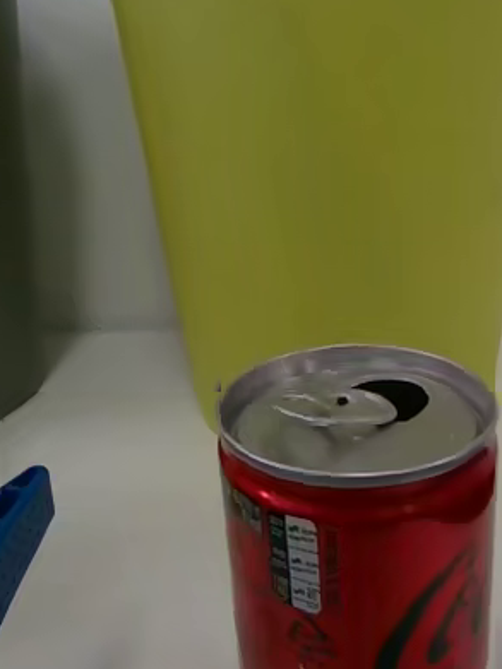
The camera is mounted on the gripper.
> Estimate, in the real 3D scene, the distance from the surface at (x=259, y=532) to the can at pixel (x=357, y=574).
Roughly 17 mm.
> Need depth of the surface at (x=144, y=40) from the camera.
About 250 mm from the camera.
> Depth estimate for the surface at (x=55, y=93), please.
The depth is 408 mm.
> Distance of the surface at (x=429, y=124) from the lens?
Around 234 mm.
